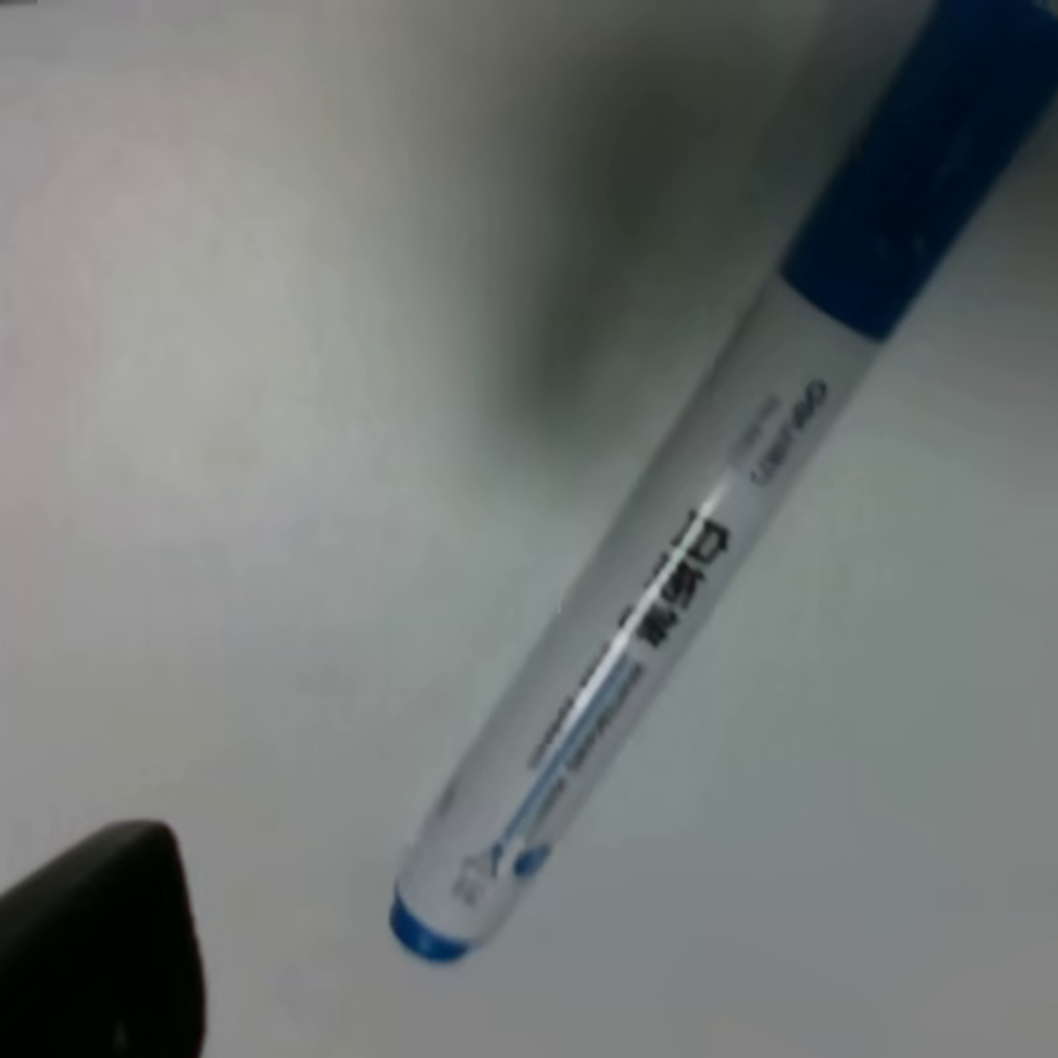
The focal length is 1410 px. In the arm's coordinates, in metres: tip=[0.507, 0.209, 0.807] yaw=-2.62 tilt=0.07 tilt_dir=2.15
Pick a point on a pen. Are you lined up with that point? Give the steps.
Pen: pixel (684, 533)
Going straight down, the gripper lands at: (741, 596)
Error right in the image ≈ -0.007 m
Error up in the image ≈ 0.011 m
Image right, in the arm's axes = (cos(yaw), sin(yaw)) = (cos(-2.62), sin(-2.62)) = (-0.867, -0.498)
Image up, in the arm's axes = (-sin(yaw), cos(yaw)) = (0.498, -0.867)
Move = error right · image right + error up · image up = -0.007 · (-0.867, -0.498) + 0.011 · (0.498, -0.867) = (0.012, -0.006) m
New position = tip + move = (0.507, 0.209) + (0.012, -0.006) = (0.519, 0.203) m
Distance to move = √(0.012² + (-0.006)²) = 0.013 m
Lined up (within 0.02 m)? 0.013 < 0.02, so yes
